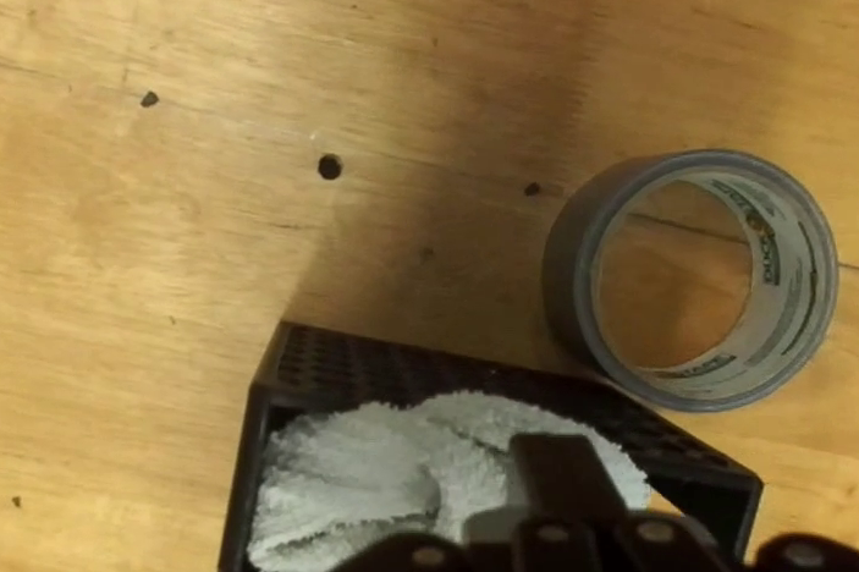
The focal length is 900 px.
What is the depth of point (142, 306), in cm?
34.2
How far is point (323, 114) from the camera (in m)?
0.333
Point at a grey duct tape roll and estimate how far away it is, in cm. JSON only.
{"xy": [748, 364], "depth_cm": 32.8}
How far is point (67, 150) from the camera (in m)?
0.330
